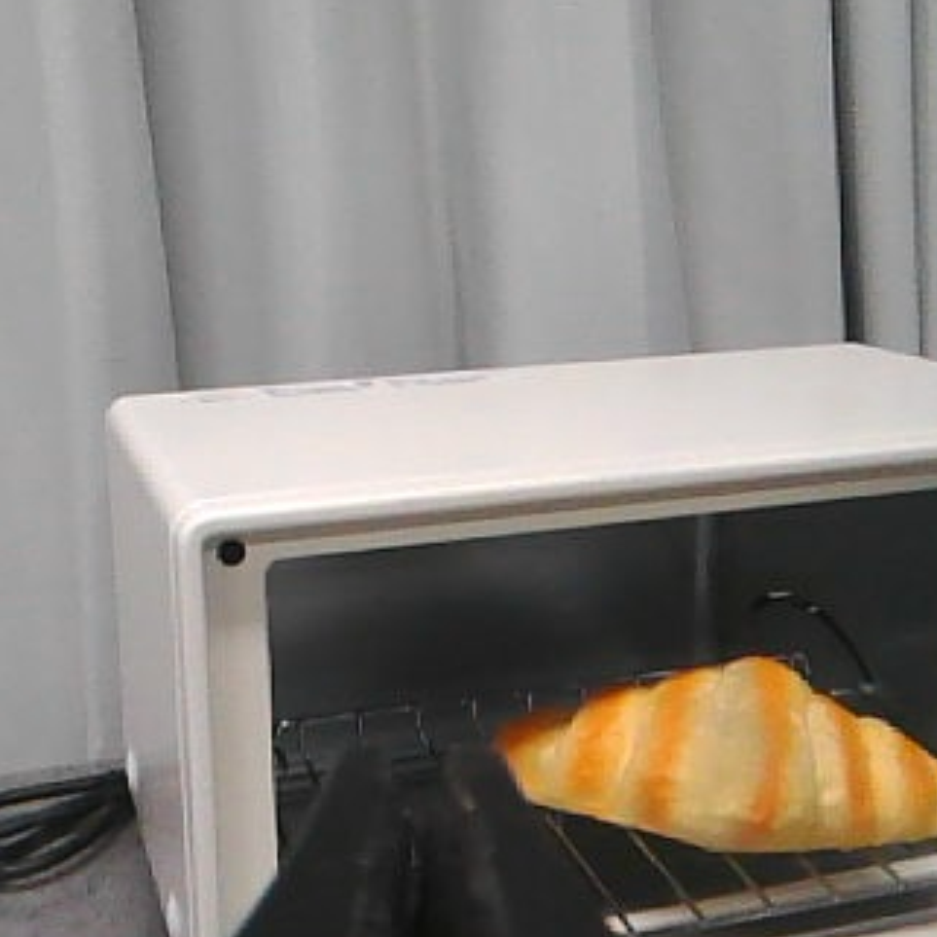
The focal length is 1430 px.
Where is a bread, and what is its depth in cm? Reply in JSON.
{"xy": [728, 757], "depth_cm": 45.2}
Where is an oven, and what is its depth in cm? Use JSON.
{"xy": [631, 561], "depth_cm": 66.0}
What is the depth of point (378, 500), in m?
0.415
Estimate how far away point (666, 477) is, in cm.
44.1
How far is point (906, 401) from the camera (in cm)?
53.8
